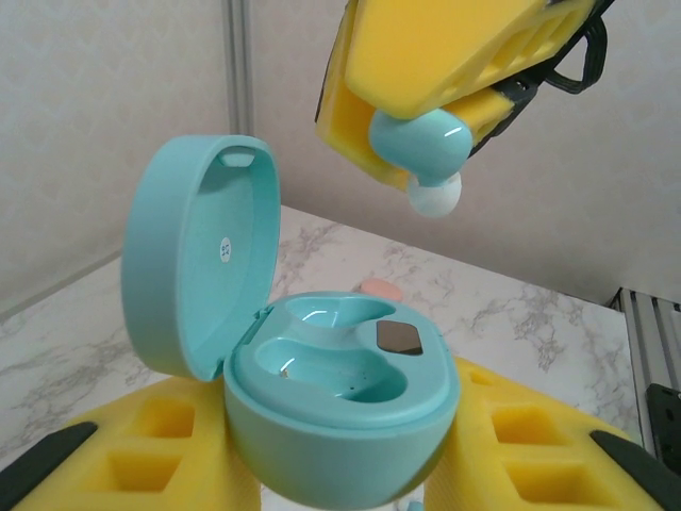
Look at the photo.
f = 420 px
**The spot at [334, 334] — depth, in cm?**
~8.0 centimetres.

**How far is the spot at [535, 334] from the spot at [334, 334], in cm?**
~54.9 centimetres.

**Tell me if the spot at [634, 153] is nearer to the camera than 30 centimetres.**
Nope.

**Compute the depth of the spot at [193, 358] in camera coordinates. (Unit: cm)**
~6.1 centimetres.

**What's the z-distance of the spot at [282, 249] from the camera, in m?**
~0.678 metres.

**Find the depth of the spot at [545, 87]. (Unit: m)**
~0.579 metres.

